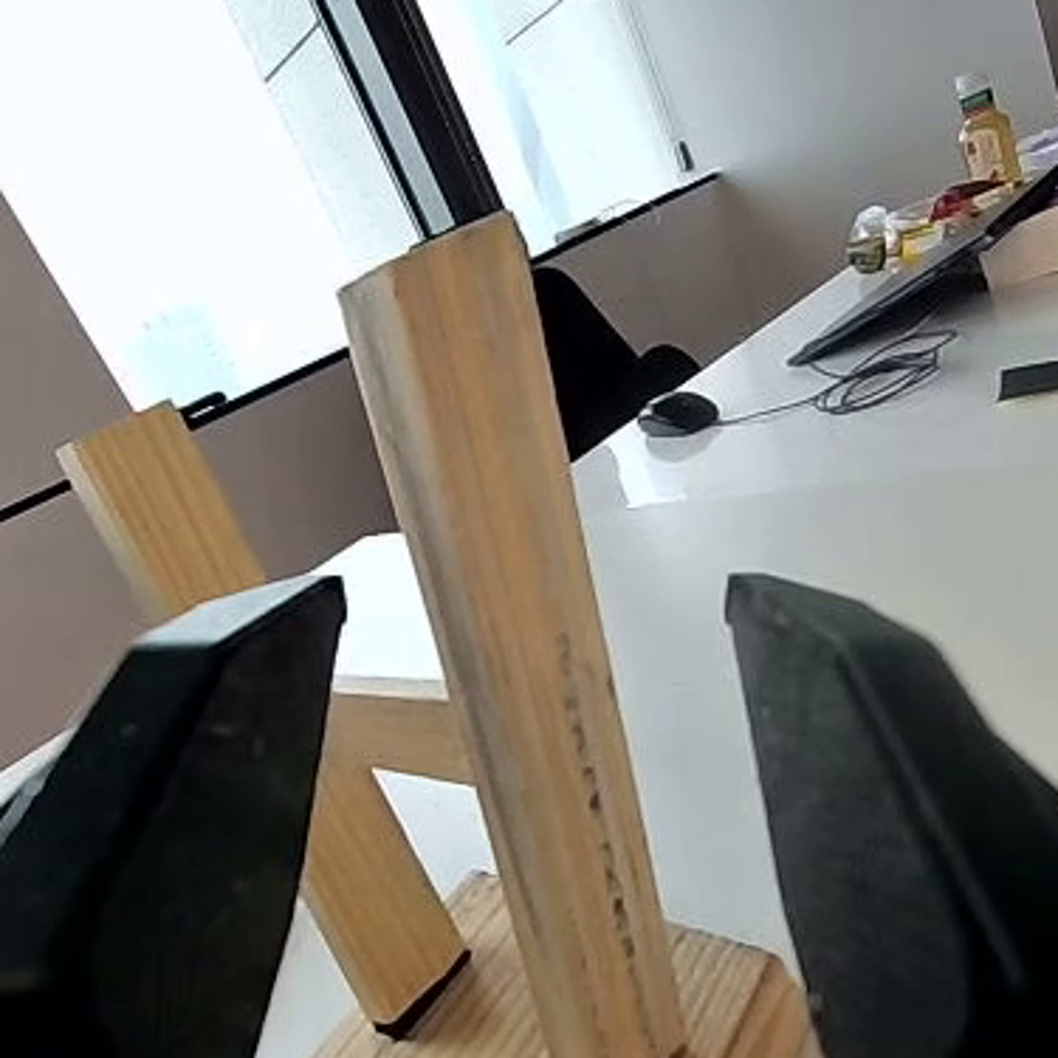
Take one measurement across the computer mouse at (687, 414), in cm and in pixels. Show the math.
Real size ≈ 7.9 cm
Edge pixels: (644, 414), (718, 414)
Apparent size = 718 − 644 = 74 px
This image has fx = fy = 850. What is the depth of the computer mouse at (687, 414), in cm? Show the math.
Distance = focal length × real size / apparent size = 850 × 7.9 / 74 = 90.7 cm
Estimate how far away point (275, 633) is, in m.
0.086
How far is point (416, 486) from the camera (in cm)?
15.8
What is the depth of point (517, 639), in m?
0.169
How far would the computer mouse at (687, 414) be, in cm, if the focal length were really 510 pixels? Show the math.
Distance = focal length × real size / apparent size = 510 × 7.9 / 74 = 54.4 cm
